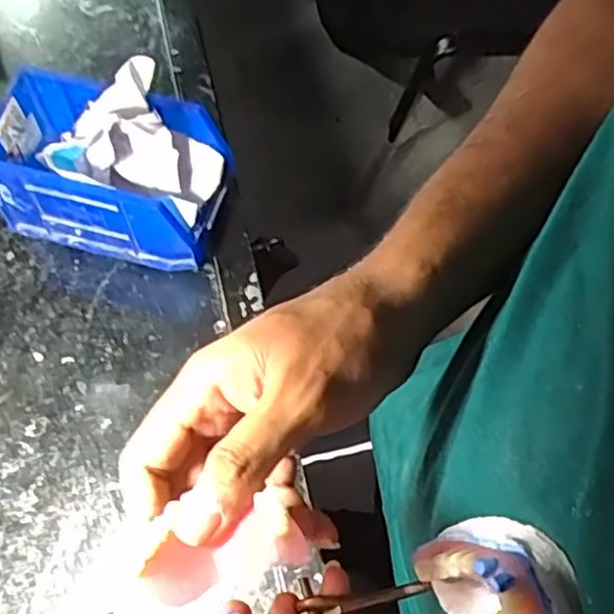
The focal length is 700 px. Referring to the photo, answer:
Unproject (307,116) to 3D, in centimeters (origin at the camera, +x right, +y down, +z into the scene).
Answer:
(0.2, -44.3, 174.0)

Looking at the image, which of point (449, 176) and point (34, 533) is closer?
point (449, 176)

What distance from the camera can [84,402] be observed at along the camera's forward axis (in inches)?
20.96

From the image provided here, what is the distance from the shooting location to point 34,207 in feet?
1.868

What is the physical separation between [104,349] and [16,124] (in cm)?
18.6

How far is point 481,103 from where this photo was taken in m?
1.703

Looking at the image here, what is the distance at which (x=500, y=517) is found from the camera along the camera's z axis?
0.242 metres

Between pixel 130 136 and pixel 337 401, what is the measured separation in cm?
35.5

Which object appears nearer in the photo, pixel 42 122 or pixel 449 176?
pixel 449 176

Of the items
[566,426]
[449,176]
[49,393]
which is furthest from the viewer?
[49,393]

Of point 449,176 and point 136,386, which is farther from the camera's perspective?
point 136,386

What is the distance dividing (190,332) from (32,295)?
133mm

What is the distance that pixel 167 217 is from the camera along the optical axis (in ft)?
1.703

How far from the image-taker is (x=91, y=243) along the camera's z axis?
58.8 centimetres

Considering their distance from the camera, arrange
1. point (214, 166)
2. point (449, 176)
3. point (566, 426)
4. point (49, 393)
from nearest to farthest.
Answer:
point (566, 426) → point (449, 176) → point (49, 393) → point (214, 166)

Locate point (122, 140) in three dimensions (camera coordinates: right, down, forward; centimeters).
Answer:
(-13.6, -12.0, 54.2)

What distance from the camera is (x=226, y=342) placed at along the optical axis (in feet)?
0.882

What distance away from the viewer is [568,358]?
0.227m

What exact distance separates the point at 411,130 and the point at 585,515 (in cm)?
125.6

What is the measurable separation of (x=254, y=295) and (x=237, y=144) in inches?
48.10

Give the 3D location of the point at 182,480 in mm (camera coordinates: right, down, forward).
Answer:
(-50, 69, 273)

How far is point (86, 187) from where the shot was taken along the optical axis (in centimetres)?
51.9

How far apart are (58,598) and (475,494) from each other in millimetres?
338
